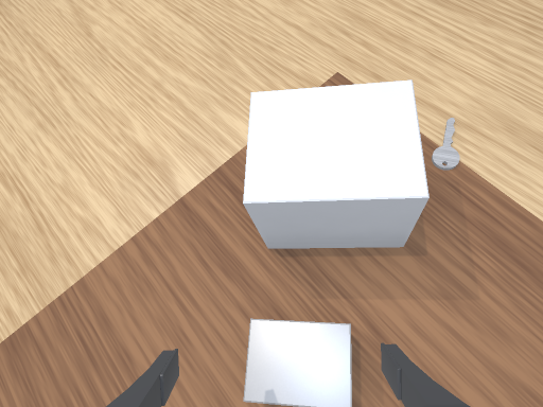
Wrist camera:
I want to know how far the box at (335,165) is from pixel (67,157). (Unit: metres)
0.277 m.

which one closer to camera, the key at (445,149) or the box at (335,165)?
The box.

What distance is the block at (299,364) from the camera at (metres)?
0.215 m.

If I'm looking through this camera, how far away is pixel (47,403) (metres)?
0.275 m.

